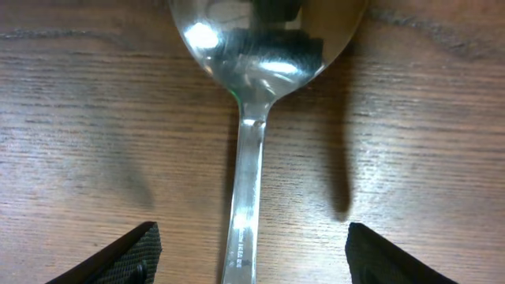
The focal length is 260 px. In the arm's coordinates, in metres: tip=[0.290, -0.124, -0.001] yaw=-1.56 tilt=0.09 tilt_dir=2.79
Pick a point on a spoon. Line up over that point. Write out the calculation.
Spoon: at (250, 150)
Spot straight below the gripper: (249, 231)
Offset right in the picture: about 0.000 m
Offset up in the picture: about 0.034 m
Picture right, in the arm's axes = (cos(yaw), sin(yaw)) = (cos(-1.56), sin(-1.56)) = (0.011, -1.000)
Picture up, in the arm's axes = (-sin(yaw), cos(yaw)) = (1.000, 0.011)
Move = offset right * picture right + offset up * picture up = 0.000 * (0.011, -1.000) + 0.034 * (1.000, 0.011) = (0.034, 0.000) m
New position = tip + move = (0.290, -0.124) + (0.034, 0.000) = (0.324, -0.124) m
Distance to move = sqrt(0.034^2 + 0.000^2) = 0.034 m
Already lined up (within 0.02 m)? 0.034 >= 0.02, so no
